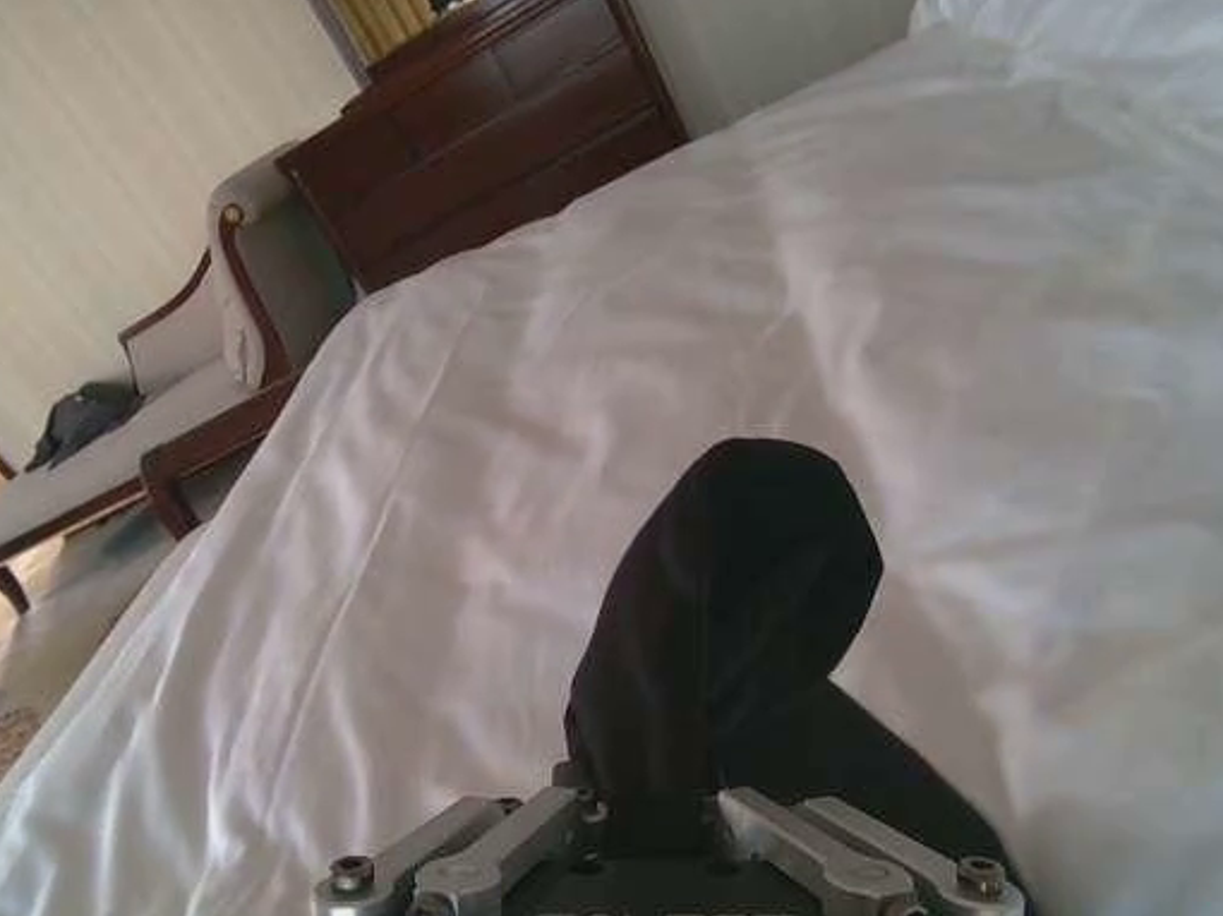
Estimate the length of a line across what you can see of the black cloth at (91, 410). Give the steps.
Real span ≈ 44.4 cm
Edge pixels: (36, 446), (131, 386)
Apparent span = sqrt((131 - 36)^2 + (446 - 386)^2) = 112 px
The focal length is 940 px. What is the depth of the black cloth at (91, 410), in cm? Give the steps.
Distance = focal length * real span / apparent span = 940 * 44.4 / 112 = 372.6 cm
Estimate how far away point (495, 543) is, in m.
0.684
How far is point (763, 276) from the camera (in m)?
0.829
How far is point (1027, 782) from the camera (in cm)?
34.9
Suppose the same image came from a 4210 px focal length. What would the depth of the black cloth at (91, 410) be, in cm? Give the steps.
Distance = focal length * real span / apparent span = 4210 * 44.4 / 112 = 1669.0 cm
